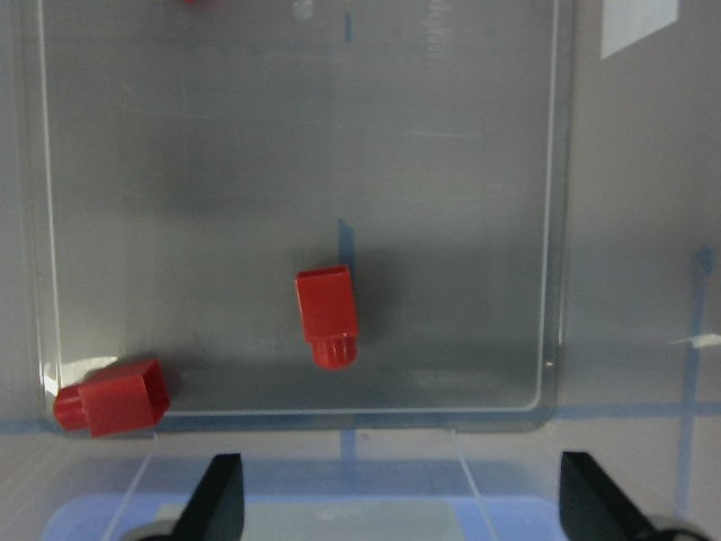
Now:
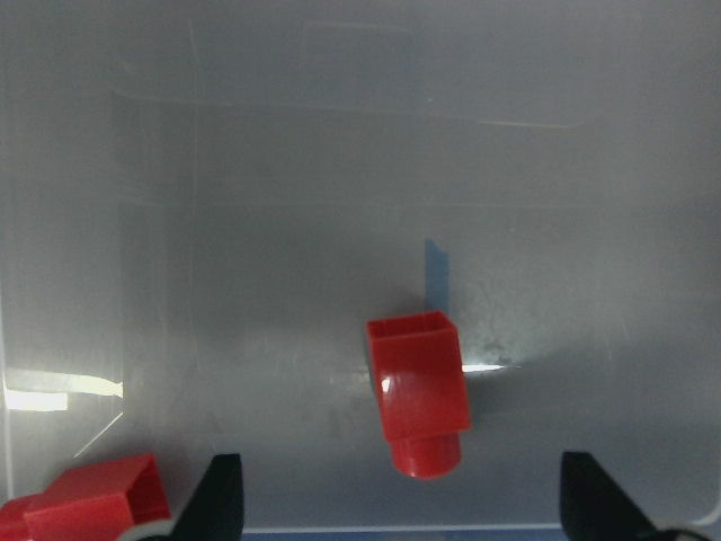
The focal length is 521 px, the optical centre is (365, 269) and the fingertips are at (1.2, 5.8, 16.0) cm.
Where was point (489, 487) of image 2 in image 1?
[381, 381]
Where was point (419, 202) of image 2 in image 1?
[333, 195]
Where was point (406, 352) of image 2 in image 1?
[318, 287]
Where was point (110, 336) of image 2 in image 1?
[127, 286]
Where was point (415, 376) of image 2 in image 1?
[324, 302]
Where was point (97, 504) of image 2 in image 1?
[125, 382]
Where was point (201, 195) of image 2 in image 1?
[187, 188]
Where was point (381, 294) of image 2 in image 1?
[308, 255]
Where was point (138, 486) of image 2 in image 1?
[149, 374]
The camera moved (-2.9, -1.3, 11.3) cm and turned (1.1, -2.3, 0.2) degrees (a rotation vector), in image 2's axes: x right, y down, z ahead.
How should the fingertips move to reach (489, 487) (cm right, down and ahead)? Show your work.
Match in image 1: (381, 381)
Lens distortion: small
With the camera's turn undone = (381, 381) rotated by (-1.1, 2.3, -0.2) degrees = (402, 392)
Disparity in y = 392 - 487 = -95 px
Pixels from centre = 392 - 269 = 123 px
Depth = (focal length × move down - pixels from centre × move ahead) / disparity = (521 × (-1.3) - 123 × 11.3) / (-95) = (-677.3 - 1389.9) / (-95) = -2067.2 / (-95) = 21.8 cm
Right of the camera = (x - centre x) × depth / focal length = (489 - 365) × 21.8 / 521 = 5.2 cm
Down from the camera = (y - centre y) × depth / focal length = (487 - 269) × 21.8 / 521 = 9.1 cm
Offset = (right, down, depth) - fingertips = (5.2, 9.1, 21.8) - (1.2, 5.8, 16.0) = (4.0, 3.3, 5.8) cm
Between the fingers? no
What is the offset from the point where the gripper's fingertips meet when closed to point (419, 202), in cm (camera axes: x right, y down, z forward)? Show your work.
Match in image 1: (333, 195)
Lens distortion: small
With the camera's turn undone = (333, 195) rotated by (-1.1, 2.3, -0.2) degrees = (354, 205)
Disparity in x = 354 - 419 = -65 px
Pixels from centre = 354 - 365 = -11 px
Depth = (focal length × move right - pixels from centre × move ahead) / disparity = (521 × (-2.9) - (-11) × 11.3) / (-65) = (-1510.9 - (-124.3)) / (-65) = -1386.6 / (-65) = 21.3 cm
Right of the camera = (x - centre x) × depth / focal length = (419 - 365) × 21.3 / 521 = 2.2 cm
Down from the camera = (y - centre y) × depth / focal length = (202 - 269) × 21.3 / 521 = -2.7 cm
Offset = (right, down, depth) - fingertips = (2.2, -2.7, 21.3) - (1.2, 5.8, 16.0) = (1.0, -8.5, 5.3) cm
Between the fingers? no
